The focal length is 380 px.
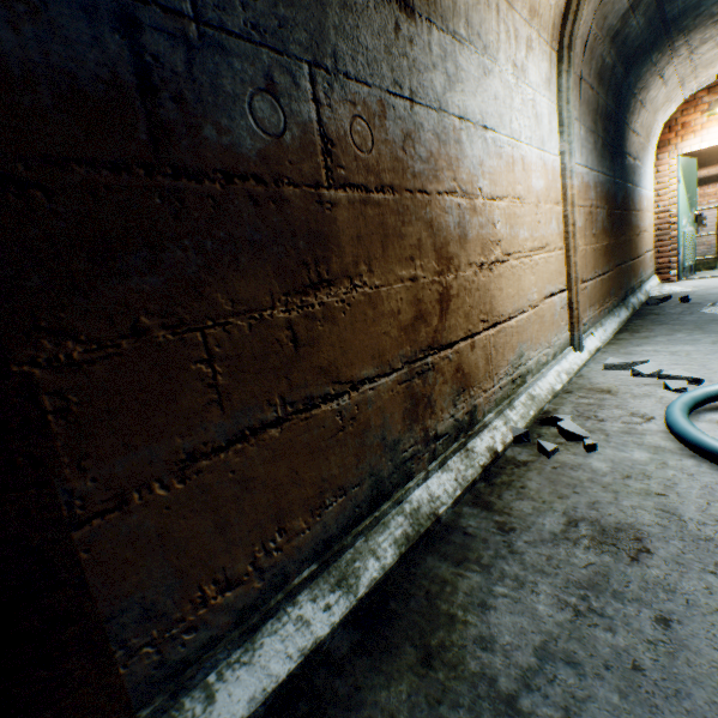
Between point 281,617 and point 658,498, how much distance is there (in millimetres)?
1399

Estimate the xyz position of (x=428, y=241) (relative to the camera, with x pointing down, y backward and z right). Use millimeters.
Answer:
(-483, -1569, 285)

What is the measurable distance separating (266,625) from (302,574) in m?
0.15

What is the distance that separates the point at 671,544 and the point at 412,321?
111 cm

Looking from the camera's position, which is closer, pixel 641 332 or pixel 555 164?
pixel 555 164

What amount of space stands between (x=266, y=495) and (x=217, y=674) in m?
0.40

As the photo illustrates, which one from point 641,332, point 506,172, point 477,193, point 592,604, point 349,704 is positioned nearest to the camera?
point 349,704

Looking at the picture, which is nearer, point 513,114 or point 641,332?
point 513,114

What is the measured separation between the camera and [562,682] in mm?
883

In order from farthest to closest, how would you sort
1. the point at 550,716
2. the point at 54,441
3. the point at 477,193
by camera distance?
the point at 477,193, the point at 550,716, the point at 54,441

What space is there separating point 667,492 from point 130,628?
1772 mm

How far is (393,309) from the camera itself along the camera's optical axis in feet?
4.63

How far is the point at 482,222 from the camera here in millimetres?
1919

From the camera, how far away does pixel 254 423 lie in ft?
3.27

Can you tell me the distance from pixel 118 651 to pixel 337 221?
1.18m

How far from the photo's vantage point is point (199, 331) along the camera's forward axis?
2.91ft

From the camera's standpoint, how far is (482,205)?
191 centimetres

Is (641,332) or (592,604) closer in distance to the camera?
(592,604)

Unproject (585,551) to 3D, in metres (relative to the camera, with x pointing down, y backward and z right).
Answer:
(0.62, -1.24, 0.73)

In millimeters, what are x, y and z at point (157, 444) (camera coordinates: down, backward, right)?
(182, -826, -431)

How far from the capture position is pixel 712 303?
4.26 metres

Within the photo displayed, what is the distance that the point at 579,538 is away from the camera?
1299 millimetres

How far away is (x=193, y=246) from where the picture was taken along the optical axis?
2.86 feet
